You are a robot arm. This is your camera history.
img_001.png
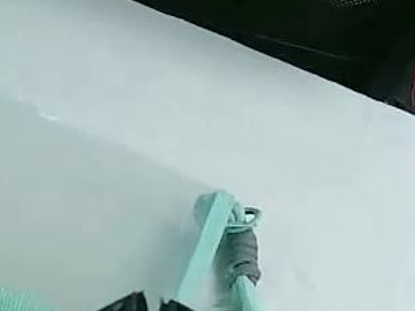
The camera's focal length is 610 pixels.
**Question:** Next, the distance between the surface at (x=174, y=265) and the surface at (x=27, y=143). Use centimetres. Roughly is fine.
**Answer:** roughly 11 centimetres

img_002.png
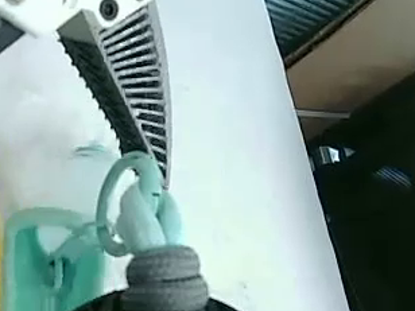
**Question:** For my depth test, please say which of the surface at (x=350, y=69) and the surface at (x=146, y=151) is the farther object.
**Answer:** The surface at (x=350, y=69).

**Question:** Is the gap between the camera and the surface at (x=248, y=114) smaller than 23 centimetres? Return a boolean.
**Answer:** False

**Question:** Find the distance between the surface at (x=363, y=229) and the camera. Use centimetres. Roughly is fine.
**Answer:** I'd say 76 centimetres.

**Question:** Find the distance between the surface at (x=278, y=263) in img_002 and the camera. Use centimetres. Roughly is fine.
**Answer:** It's about 52 centimetres away.

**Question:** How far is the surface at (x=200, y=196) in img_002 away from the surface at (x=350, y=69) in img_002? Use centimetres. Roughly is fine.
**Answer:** About 92 centimetres, straight-line.

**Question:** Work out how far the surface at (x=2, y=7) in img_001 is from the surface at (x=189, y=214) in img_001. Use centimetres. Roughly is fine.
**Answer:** roughly 20 centimetres

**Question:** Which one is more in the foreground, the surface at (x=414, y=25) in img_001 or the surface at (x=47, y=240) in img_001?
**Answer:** That's the surface at (x=47, y=240) in img_001.

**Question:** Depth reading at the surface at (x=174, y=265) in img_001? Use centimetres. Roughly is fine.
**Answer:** 30 centimetres, roughly.

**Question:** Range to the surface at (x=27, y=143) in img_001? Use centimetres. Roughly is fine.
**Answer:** Somewhere near 33 centimetres.

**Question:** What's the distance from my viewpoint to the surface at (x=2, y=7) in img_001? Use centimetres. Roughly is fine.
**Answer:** I'd estimate 41 centimetres.

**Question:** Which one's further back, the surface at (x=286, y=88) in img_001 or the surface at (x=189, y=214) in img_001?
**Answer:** It's the surface at (x=286, y=88) in img_001.

